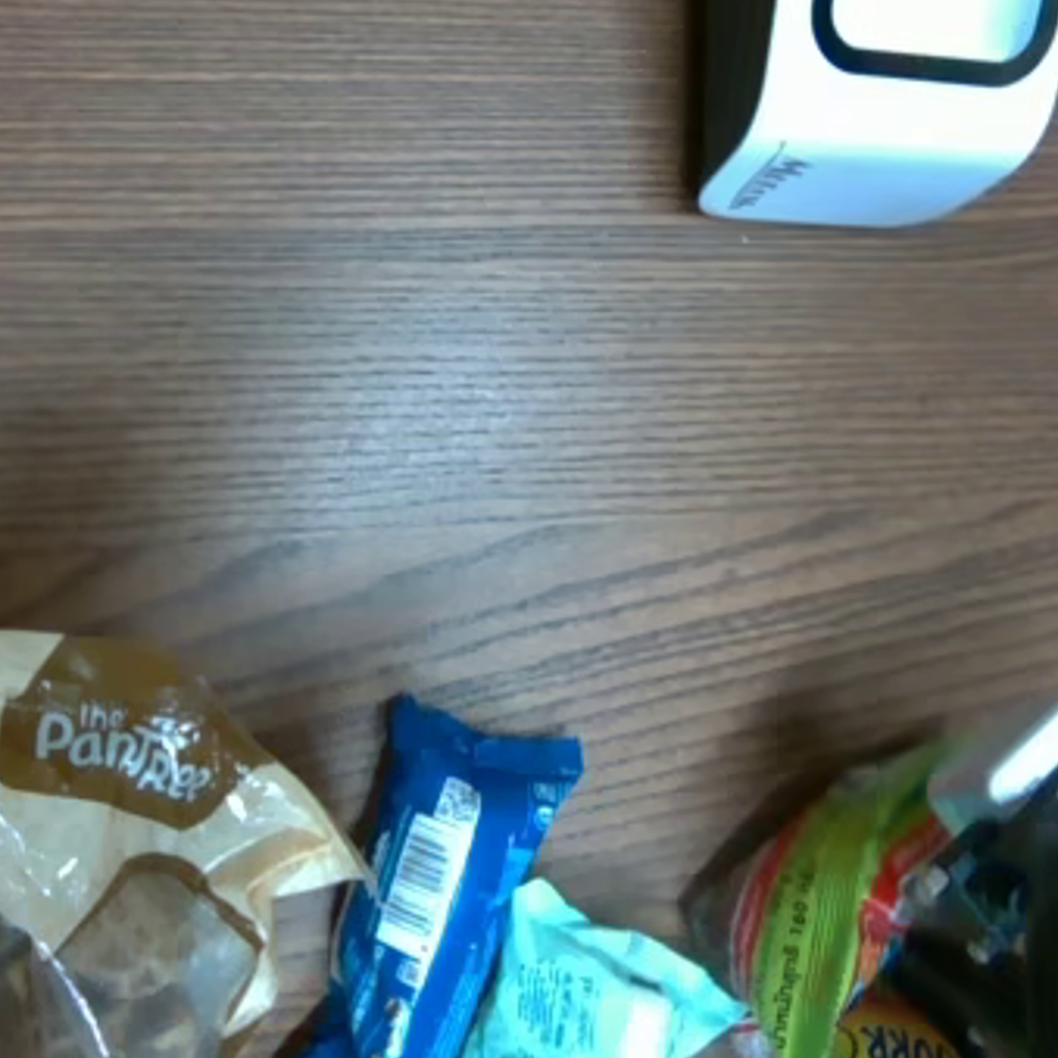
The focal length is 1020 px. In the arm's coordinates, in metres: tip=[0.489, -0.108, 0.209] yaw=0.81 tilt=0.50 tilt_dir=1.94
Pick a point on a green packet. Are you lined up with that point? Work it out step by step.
Green packet: pixel (607, 1009)
Where the gripper would land: (316, 644)
Error right in the picture ~ 0.080 m
Error up in the picture ~ -0.100 m
Picture right, in the arm's axes = (cos(yaw), sin(yaw)) = (cos(0.81), sin(0.81)) = (0.689, 0.724)
Picture up, in the arm's axes = (-sin(yaw), cos(yaw)) = (-0.724, 0.689)
Move = error right * picture right + error up * picture up = 0.080 * (0.689, 0.724) + (-0.100) * (-0.724, 0.689) = (0.128, -0.011) m
Target = tip + move = (0.489, -0.108) + (0.128, -0.011) = (0.617, -0.119) m
Distance to move = sqrt(0.128**2 + (-0.011)**2) = 0.128 m
Lined up (within 0.02 m)? 0.128 >= 0.02, so no
